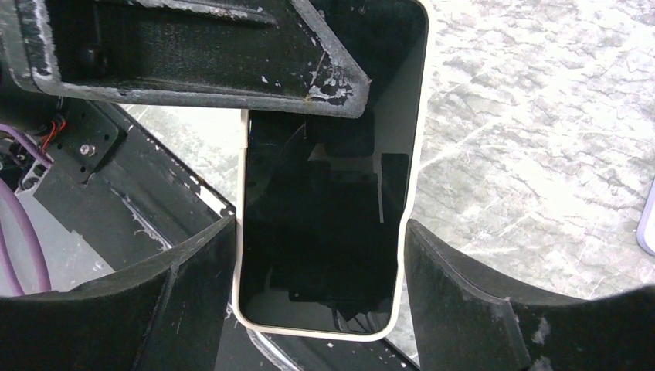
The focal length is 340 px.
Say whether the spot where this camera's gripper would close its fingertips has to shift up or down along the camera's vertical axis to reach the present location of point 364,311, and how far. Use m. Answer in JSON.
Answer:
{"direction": "down", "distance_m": 0.036}

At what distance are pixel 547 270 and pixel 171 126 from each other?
0.352 m

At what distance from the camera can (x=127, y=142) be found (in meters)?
0.336

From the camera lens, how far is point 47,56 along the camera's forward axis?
7.6 cm

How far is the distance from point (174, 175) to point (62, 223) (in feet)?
0.437

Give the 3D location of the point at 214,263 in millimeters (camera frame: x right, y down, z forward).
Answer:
(-41, 27, 115)

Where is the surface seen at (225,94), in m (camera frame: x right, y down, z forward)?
(-0.031, -0.025, 0.095)

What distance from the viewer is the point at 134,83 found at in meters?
0.089

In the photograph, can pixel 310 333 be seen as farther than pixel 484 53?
No

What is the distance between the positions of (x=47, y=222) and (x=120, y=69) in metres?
0.353

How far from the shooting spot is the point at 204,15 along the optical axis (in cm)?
8.8

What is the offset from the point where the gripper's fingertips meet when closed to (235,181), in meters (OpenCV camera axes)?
(-0.085, -0.021, 0.159)

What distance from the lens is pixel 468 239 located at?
0.262 meters

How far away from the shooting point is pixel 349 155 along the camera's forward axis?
0.450ft

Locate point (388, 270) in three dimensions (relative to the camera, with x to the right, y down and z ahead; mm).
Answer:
(23, 37, 142)

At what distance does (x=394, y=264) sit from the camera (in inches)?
5.57

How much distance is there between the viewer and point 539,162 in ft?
0.849

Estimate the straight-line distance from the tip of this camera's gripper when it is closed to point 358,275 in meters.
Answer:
0.027

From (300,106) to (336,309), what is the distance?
0.089 meters

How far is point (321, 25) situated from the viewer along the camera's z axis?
0.095m

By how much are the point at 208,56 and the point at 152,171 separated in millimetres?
275

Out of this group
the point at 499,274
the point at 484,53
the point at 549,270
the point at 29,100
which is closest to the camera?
the point at 499,274

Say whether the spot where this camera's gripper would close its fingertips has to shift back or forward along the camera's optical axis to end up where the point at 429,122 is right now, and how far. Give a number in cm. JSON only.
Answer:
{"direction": "forward", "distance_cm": 13.0}

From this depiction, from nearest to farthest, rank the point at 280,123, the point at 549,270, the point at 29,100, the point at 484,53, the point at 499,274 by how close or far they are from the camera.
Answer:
1. the point at 499,274
2. the point at 280,123
3. the point at 549,270
4. the point at 484,53
5. the point at 29,100

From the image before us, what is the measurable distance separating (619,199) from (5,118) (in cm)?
52.5

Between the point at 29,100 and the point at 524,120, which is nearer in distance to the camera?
the point at 524,120
